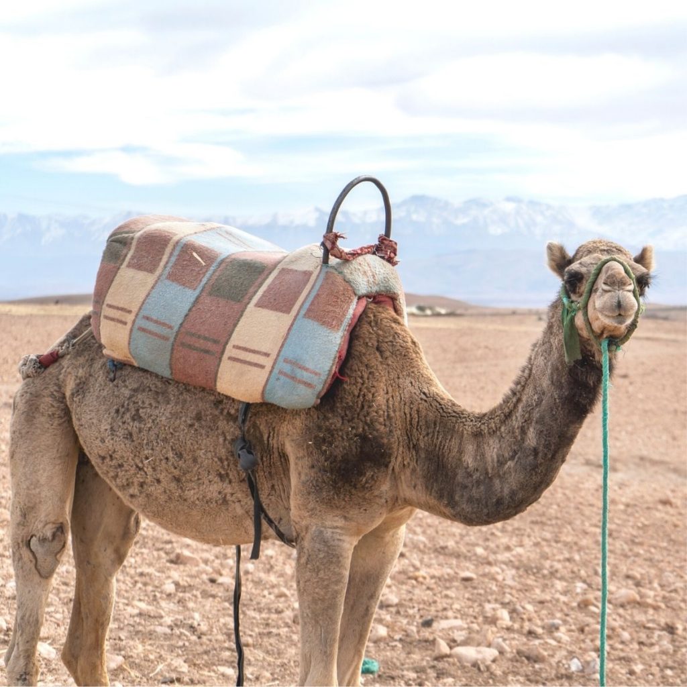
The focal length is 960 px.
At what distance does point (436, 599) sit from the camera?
781 centimetres

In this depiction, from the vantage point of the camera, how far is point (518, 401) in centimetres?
423

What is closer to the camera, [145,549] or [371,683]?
[371,683]

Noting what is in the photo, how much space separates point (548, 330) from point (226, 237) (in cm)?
203

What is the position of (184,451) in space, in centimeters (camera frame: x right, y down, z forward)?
(-79, 54, 475)

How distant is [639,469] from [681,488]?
3.34 ft

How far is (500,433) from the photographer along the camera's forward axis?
4.23 metres

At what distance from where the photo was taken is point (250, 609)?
286 inches

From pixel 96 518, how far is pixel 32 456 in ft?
1.90

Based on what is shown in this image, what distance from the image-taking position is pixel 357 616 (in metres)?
4.66

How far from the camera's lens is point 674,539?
10.0 meters

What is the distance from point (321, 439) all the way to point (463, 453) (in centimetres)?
64

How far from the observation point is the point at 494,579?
27.4 feet

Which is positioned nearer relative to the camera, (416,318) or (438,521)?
(438,521)

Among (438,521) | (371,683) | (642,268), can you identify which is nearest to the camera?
(642,268)

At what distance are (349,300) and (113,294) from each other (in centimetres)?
138

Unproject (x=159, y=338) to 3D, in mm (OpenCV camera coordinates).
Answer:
(-935, -26, 4859)

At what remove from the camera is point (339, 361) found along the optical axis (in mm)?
4387

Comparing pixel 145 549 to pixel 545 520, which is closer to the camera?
pixel 145 549

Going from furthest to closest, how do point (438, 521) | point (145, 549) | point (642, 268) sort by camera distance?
1. point (438, 521)
2. point (145, 549)
3. point (642, 268)

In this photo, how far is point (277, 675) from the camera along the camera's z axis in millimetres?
6238

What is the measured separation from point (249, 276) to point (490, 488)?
62.9 inches

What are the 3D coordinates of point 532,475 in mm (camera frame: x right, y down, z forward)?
(811, 566, 4113)
